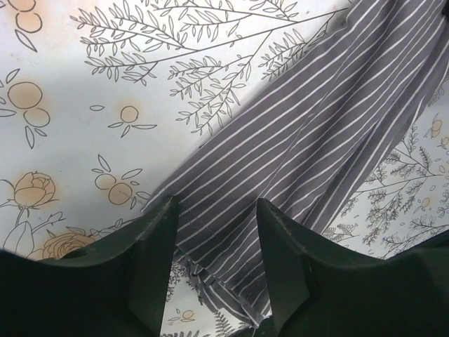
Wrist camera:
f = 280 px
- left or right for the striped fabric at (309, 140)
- Right.
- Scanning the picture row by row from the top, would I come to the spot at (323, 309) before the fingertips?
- No.
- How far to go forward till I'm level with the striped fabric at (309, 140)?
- 4 cm.
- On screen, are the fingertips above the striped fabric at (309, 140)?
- No.
